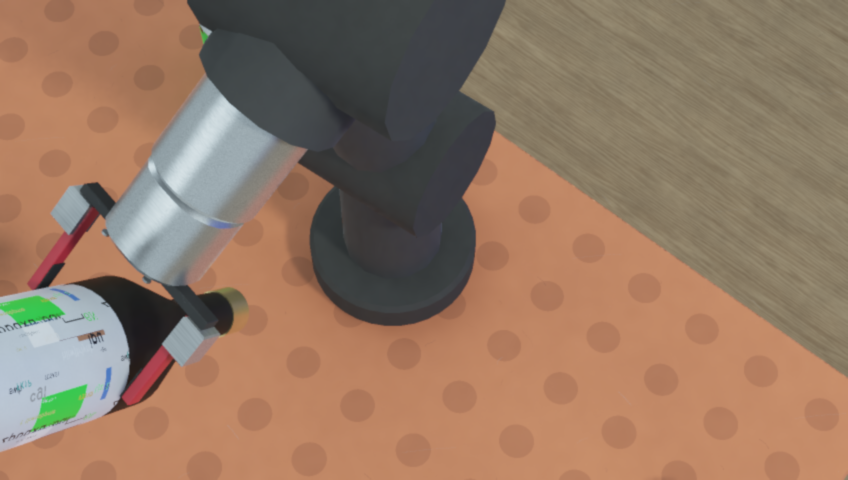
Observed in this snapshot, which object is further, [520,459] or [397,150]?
[520,459]

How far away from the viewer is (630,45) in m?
2.343

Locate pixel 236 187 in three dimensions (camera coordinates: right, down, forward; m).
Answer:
(-0.092, -0.026, 0.683)

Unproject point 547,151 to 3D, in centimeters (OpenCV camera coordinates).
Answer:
(19.9, -14.2, 224.8)

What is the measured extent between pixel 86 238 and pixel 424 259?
0.297 metres

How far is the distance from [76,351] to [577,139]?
161.9cm

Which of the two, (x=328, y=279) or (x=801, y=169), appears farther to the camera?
(x=801, y=169)

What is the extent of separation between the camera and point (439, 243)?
1151mm

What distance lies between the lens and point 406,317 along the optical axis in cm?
114.5

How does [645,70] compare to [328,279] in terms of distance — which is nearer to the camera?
[328,279]

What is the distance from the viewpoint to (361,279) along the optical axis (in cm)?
114.3

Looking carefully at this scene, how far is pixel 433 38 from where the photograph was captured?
2.051 ft

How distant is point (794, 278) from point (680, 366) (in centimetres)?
106.4

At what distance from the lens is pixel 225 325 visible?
2.861 ft

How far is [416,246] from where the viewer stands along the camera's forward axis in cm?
110.4

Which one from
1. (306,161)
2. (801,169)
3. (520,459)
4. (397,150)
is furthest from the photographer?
(801,169)

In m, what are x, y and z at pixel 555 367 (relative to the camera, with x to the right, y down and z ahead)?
(0.108, 0.105, 1.147)

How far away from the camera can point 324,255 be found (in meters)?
1.153

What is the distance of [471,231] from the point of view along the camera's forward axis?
1.164 metres

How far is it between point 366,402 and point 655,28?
139.1cm

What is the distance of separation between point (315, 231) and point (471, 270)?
13.5 centimetres

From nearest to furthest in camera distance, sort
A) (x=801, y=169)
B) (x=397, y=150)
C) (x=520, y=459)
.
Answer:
(x=397, y=150), (x=520, y=459), (x=801, y=169)

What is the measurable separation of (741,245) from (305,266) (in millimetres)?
1153
